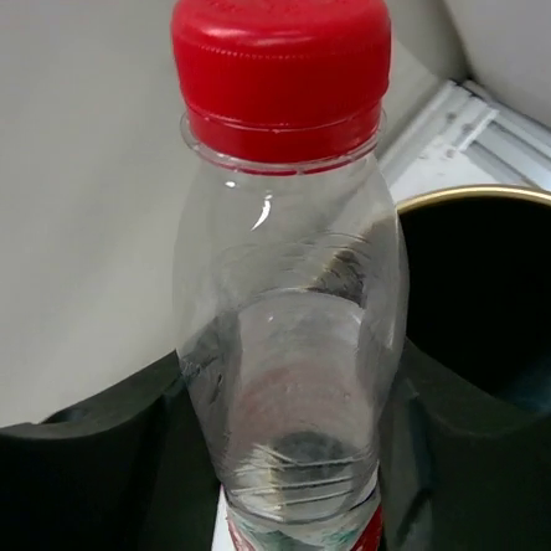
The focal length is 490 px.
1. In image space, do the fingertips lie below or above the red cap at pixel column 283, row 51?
below
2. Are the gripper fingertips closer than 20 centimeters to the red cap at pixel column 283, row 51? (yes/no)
yes
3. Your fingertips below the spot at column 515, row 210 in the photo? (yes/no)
yes
